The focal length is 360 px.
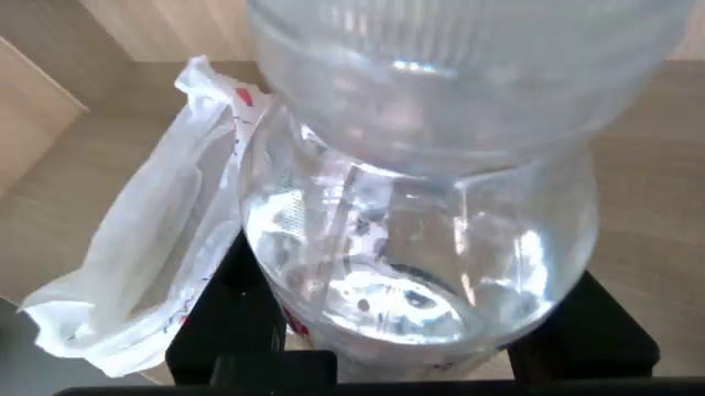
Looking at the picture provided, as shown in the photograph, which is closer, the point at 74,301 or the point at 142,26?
the point at 74,301

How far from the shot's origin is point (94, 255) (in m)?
0.378

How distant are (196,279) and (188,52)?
474mm

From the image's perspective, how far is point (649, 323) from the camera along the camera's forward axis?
0.267 m

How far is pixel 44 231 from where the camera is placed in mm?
525

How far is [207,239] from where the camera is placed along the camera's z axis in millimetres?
346

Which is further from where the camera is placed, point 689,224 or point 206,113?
point 206,113

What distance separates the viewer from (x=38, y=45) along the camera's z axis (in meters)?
0.603

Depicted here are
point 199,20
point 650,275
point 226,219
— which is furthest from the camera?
point 199,20

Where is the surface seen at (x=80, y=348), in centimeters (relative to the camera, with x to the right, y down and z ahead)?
(-21.9, 12.4, 29.0)

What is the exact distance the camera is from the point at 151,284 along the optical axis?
408 millimetres

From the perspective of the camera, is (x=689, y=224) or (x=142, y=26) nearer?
(x=689, y=224)

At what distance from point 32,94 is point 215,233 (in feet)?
1.774

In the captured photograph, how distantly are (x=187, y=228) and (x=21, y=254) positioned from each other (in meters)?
0.283

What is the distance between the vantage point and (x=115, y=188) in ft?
1.749

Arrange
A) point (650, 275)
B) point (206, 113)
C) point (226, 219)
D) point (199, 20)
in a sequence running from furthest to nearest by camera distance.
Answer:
1. point (199, 20)
2. point (206, 113)
3. point (226, 219)
4. point (650, 275)

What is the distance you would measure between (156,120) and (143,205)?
9.43 inches

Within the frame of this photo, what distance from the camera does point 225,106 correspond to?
415 mm

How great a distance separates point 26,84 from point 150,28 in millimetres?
224

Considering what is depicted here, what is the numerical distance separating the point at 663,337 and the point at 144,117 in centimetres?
72.2

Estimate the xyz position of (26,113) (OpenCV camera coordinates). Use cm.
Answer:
(-55.6, -14.1, 61.5)

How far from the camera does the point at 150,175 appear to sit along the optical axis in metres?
0.445

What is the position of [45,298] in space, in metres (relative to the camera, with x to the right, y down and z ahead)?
(-0.249, 0.084, 0.292)
